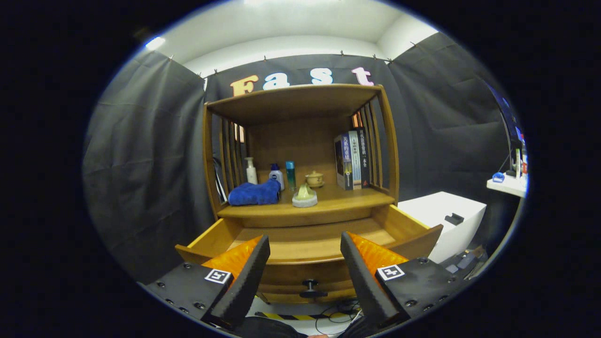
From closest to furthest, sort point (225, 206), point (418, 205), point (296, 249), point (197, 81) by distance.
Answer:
point (296, 249)
point (225, 206)
point (418, 205)
point (197, 81)

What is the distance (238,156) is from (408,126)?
139.7 cm

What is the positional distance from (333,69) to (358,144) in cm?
113.9

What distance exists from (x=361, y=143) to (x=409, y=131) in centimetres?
94.0

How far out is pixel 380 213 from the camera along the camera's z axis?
1.501 ft

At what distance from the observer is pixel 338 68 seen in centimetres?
111.6

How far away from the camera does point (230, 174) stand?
0.568 metres

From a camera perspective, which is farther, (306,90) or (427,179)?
(427,179)

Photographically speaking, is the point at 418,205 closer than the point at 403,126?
Yes

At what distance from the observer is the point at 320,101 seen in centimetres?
51.3

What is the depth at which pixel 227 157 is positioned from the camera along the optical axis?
56.2 cm

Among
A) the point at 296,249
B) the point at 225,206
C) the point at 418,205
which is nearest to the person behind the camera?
the point at 296,249

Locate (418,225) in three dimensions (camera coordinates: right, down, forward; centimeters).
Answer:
(26.3, 14.6, 24.9)

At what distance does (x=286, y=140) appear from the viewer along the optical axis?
77.0 centimetres

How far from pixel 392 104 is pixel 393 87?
0.271m

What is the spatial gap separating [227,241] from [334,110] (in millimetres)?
727

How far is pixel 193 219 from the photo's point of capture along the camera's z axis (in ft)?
2.812

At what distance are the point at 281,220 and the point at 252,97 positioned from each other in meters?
0.500

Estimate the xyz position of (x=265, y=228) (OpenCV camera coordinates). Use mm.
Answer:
(-144, 249, 511)

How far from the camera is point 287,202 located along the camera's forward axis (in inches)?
20.24

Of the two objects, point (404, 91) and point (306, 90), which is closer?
point (306, 90)

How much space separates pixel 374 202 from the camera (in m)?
0.415

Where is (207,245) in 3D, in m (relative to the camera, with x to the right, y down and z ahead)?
(-0.249, 0.219, 0.277)
